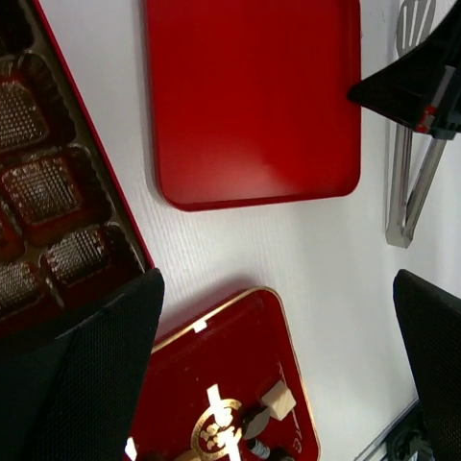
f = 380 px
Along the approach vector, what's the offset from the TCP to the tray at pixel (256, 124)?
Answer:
Approx. 0.182 metres.
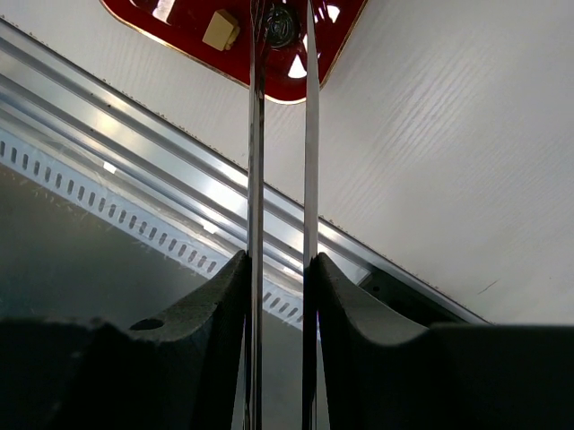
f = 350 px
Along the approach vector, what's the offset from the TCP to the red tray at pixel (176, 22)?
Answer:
Approx. 0.173 metres.
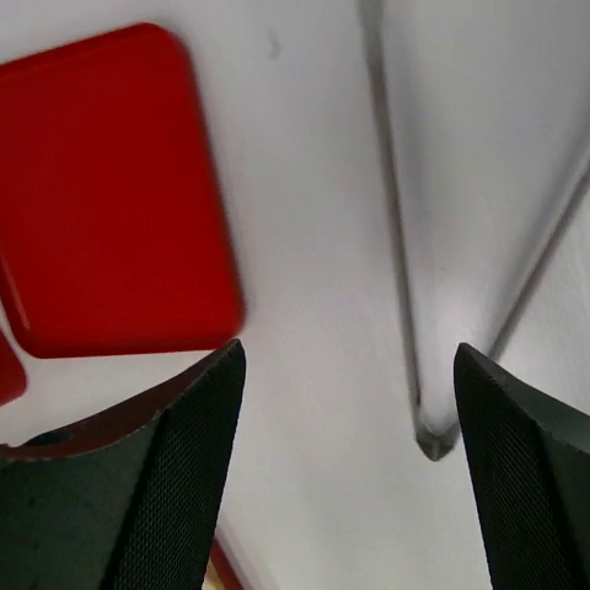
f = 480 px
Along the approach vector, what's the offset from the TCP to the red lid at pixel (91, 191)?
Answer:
Approx. 0.159 metres.
